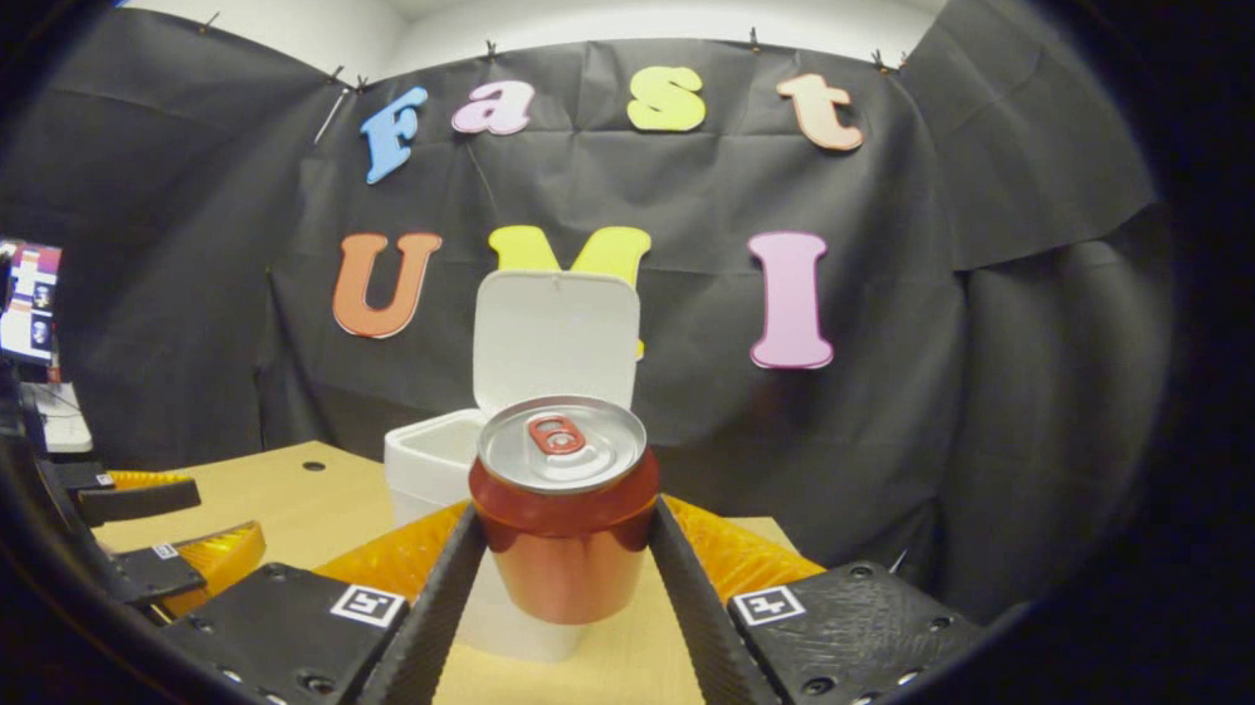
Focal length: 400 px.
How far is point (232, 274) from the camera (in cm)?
82.1
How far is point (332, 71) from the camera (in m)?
1.02
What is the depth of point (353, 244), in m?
0.94
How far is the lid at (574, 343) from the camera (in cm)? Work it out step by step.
Actual span ~ 19.0 cm
Opposite edges: (473, 343), (638, 343)
Apparent span = 638 - 473 = 165 px
Distance from the camera = focal length * actual span / apparent span = 400 * 19.0 / 165 = 46.1 cm
